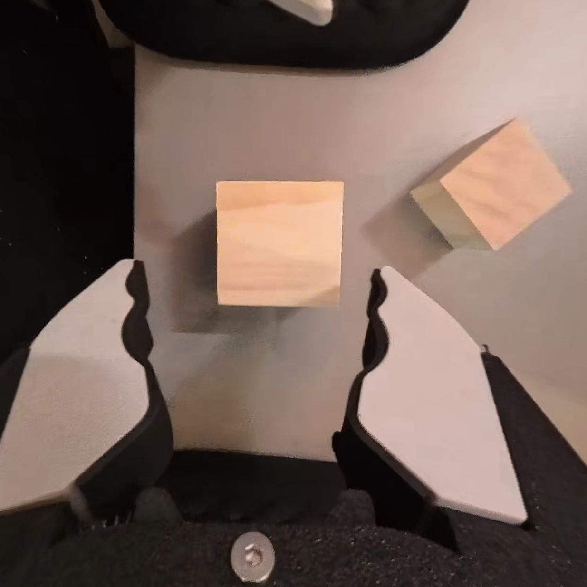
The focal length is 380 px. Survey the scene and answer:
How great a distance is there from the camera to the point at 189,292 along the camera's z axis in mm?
206

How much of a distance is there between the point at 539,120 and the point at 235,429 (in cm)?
22.6

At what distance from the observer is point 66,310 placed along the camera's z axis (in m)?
0.093

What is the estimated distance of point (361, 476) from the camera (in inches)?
2.93

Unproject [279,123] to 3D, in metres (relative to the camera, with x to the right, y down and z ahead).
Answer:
(-0.010, -0.088, 0.197)

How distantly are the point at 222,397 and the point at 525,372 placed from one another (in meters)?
0.165

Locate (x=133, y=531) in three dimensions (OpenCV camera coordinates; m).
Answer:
(-0.022, 0.032, 0.050)

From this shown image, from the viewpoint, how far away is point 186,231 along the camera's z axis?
202 mm

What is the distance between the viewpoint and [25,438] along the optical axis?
63 millimetres

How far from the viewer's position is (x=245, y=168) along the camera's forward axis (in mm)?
199

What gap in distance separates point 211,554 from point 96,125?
0.783ft

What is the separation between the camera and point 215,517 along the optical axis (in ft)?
0.664

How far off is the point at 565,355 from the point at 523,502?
7.43 inches

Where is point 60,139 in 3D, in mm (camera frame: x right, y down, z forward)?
(-135, -88, 205)

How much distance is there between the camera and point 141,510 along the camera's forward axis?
0.055 meters

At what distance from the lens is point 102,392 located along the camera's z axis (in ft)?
0.241
